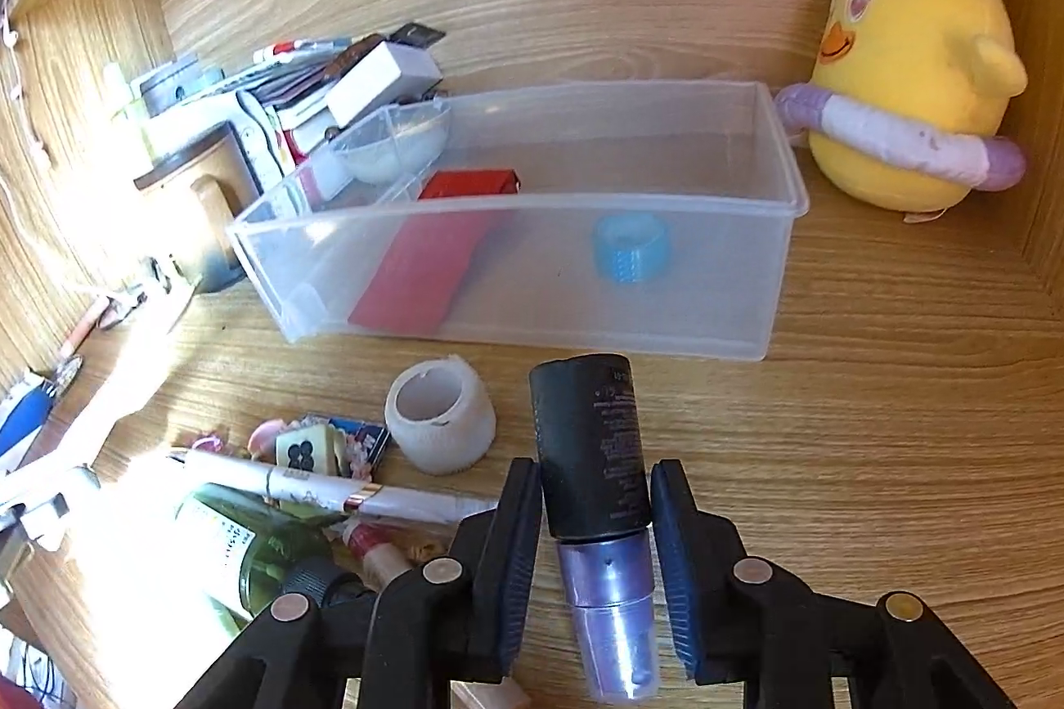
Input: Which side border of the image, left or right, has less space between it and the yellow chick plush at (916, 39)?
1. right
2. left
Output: 1
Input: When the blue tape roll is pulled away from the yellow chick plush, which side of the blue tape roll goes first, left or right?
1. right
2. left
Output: 2
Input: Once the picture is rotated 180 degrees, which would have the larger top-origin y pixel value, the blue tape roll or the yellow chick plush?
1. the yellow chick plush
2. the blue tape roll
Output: 1
